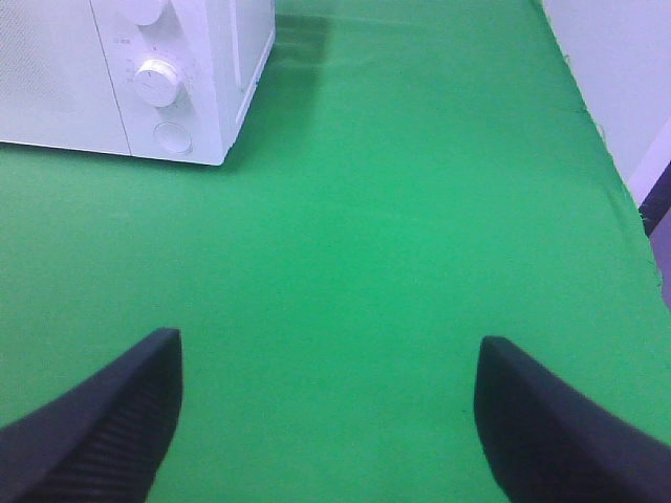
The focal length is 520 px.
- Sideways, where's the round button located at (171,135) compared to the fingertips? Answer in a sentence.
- The left-right offset of the round button located at (171,135) with respect to the end effector is 14.9 centimeters left.
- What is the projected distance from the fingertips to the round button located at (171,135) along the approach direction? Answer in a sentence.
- Along the tool axis, the round button located at (171,135) sits beyond the tool tip by 40.8 centimeters.
